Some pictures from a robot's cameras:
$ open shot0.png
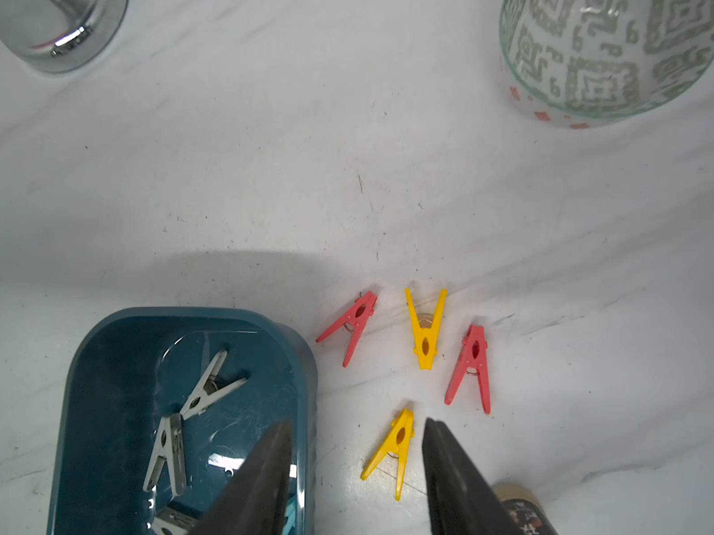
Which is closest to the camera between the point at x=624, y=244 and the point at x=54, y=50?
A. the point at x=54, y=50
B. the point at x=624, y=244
B.

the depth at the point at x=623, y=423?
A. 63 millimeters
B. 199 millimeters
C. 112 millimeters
B.

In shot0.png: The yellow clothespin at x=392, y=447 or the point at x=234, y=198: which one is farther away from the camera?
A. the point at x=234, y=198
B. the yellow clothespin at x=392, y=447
A.

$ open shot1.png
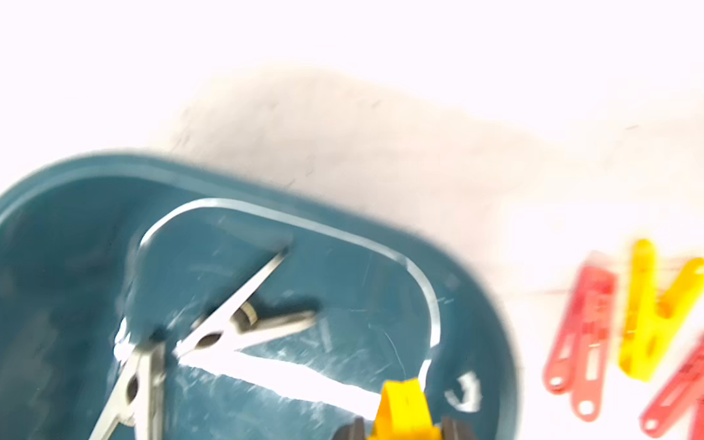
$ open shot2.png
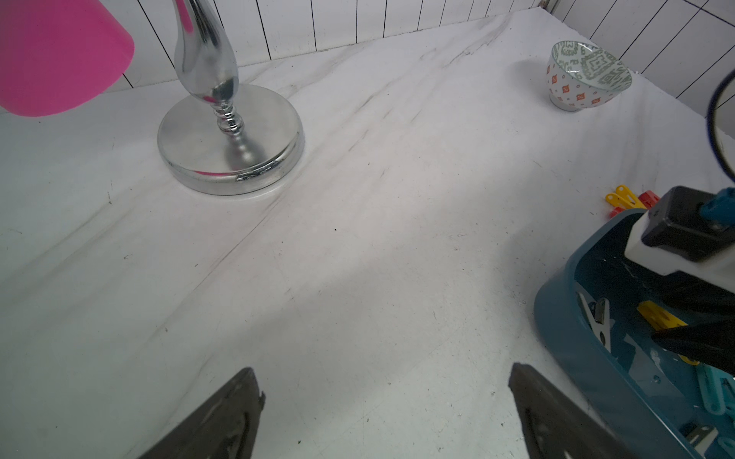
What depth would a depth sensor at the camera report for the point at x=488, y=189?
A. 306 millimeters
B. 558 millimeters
A.

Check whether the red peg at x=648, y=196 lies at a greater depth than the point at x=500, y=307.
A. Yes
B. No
A.

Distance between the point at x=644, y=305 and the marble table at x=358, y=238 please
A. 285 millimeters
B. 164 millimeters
A.

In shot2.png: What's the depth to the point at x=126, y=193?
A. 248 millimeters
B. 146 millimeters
A.

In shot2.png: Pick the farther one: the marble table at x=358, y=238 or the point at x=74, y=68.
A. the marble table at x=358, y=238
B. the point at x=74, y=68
A.

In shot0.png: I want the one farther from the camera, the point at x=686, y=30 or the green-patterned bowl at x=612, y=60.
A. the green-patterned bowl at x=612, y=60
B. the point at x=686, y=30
A.

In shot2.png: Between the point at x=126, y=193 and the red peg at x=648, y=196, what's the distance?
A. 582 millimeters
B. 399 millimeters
A.

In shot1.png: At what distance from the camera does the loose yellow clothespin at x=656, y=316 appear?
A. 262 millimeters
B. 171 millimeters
B.

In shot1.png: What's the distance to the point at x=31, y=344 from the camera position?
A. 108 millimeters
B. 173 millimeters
B.

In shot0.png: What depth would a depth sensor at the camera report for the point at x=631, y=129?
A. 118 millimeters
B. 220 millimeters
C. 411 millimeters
B.

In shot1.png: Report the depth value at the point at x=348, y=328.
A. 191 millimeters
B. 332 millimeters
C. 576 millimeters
A.

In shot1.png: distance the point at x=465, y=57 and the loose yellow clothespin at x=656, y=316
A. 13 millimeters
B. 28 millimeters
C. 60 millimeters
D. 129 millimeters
D.

